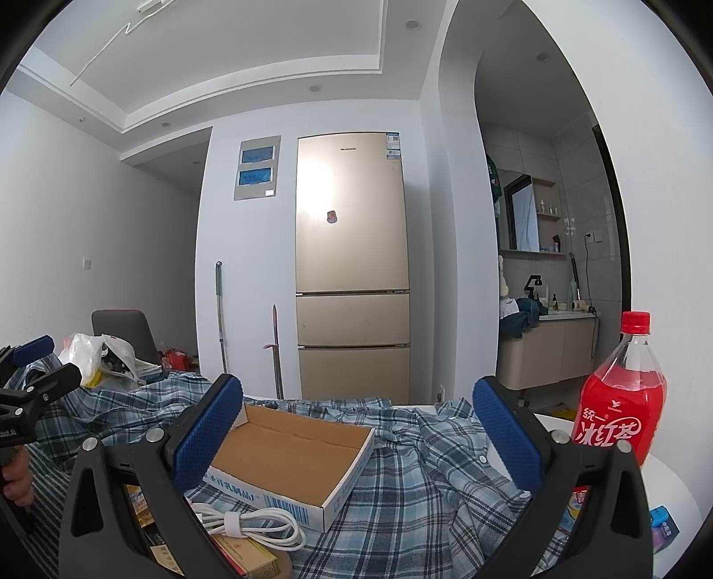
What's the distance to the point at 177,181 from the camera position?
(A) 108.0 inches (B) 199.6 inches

(A) 108.0 inches

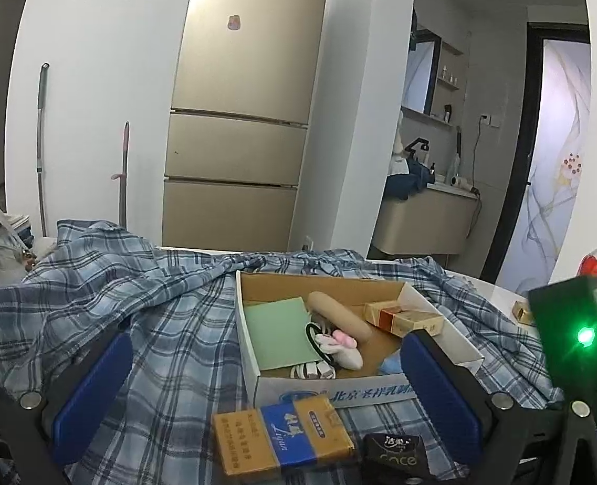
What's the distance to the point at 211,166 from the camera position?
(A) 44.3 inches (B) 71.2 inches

(A) 44.3 inches

